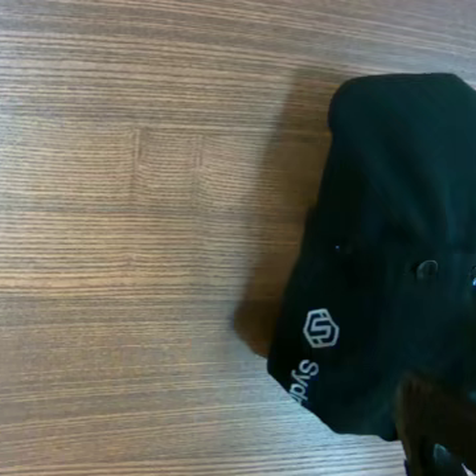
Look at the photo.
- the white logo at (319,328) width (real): 1.9 centimeters
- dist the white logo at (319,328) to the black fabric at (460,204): 10.6 centimeters
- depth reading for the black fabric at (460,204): 23.9 centimeters
